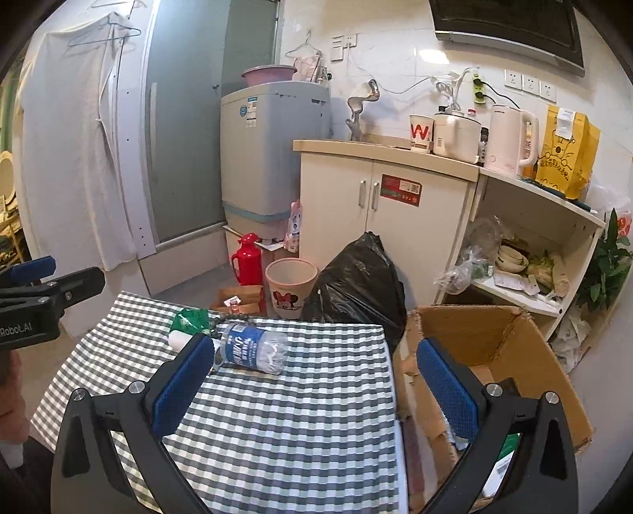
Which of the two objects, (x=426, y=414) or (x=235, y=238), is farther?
(x=235, y=238)

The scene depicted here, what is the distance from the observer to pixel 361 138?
109.4cm

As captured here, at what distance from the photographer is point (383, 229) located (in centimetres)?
84.3

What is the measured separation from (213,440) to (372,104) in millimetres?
1392

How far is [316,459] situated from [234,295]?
76.7 cm

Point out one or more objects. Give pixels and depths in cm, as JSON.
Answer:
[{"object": "cardboard box", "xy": [510, 348], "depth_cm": 30.9}]

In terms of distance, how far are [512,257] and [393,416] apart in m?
0.831

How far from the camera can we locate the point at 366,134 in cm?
114.3

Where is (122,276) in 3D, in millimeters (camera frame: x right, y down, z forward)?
(-1040, 60, 1007)

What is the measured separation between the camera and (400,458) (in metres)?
0.200

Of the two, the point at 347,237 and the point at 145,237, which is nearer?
the point at 347,237

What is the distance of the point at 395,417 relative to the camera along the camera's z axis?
0.821 ft

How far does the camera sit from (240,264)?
111.6 cm

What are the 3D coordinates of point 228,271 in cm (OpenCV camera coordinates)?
(-55.9, 3.9, 148.5)

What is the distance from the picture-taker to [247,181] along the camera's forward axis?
1.101 metres

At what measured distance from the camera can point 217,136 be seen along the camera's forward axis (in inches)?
46.08

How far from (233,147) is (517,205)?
136.5cm

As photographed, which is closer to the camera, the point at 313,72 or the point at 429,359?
the point at 429,359
